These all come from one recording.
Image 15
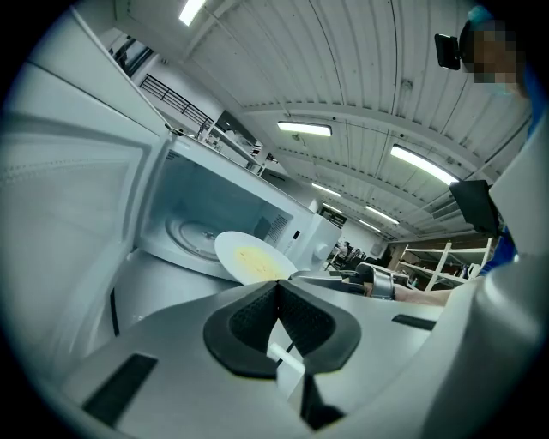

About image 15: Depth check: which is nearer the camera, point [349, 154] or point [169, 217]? point [169, 217]
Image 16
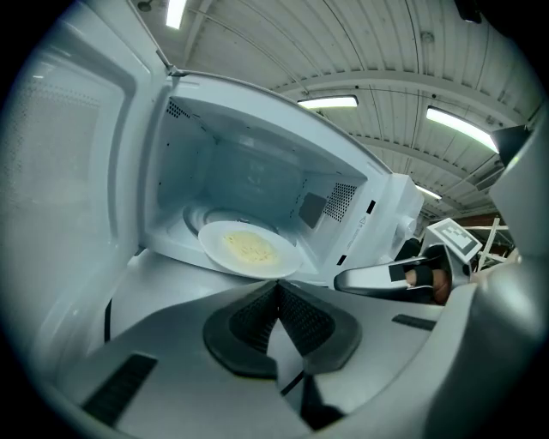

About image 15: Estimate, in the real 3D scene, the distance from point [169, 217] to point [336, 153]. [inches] 141.3
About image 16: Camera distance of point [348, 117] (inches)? 88.1
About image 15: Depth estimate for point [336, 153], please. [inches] 114.5
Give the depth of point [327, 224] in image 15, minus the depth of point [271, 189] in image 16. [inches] -5.2
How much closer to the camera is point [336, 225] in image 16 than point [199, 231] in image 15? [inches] 6.2
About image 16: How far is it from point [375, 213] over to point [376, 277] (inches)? 4.5
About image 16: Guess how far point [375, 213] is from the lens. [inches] 6.9
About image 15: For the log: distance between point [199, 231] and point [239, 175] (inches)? 9.6
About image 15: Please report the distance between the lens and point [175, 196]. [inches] 14.1
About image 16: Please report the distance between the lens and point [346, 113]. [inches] 83.3
